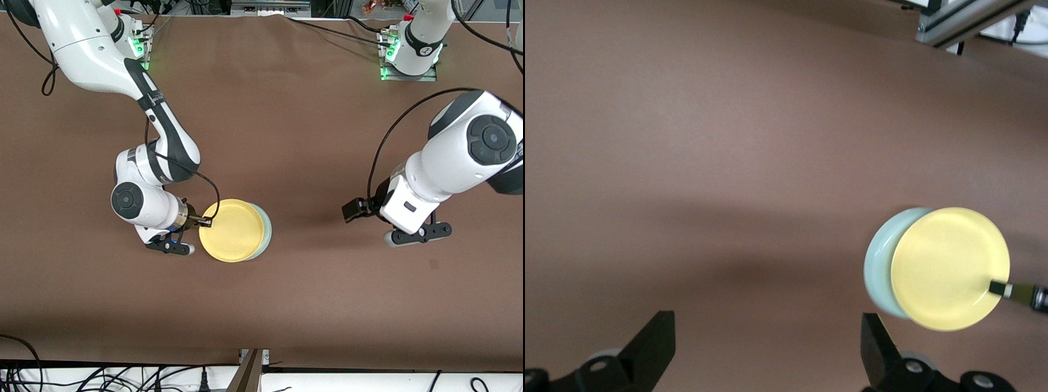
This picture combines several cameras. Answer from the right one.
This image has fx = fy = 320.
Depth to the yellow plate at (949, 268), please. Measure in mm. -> 447
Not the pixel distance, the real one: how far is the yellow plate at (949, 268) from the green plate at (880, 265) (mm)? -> 97
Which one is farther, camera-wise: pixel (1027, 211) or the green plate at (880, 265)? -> pixel (1027, 211)
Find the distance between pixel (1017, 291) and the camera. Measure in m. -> 0.420
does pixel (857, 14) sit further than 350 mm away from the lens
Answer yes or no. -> yes
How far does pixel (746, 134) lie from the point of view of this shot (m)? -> 0.430
